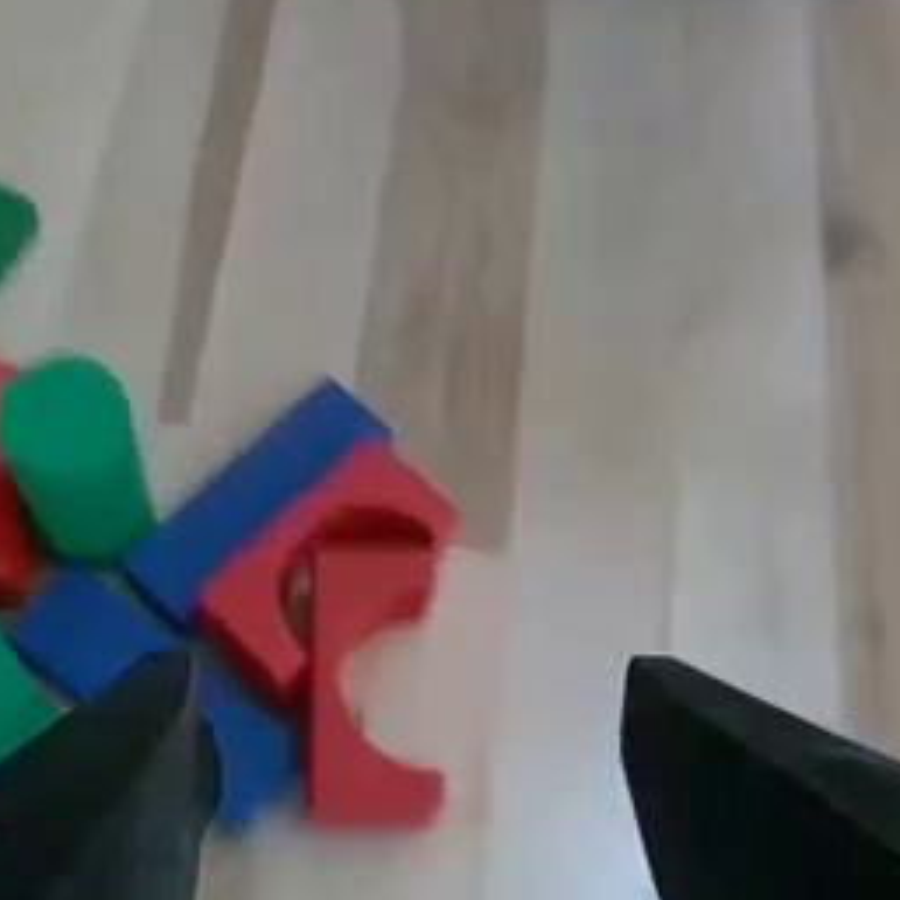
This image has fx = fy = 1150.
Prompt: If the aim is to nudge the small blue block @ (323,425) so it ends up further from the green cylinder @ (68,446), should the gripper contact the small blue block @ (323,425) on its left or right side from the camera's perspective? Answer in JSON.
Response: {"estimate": "left"}

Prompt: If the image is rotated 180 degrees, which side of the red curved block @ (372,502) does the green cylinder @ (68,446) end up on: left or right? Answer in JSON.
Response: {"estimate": "right"}

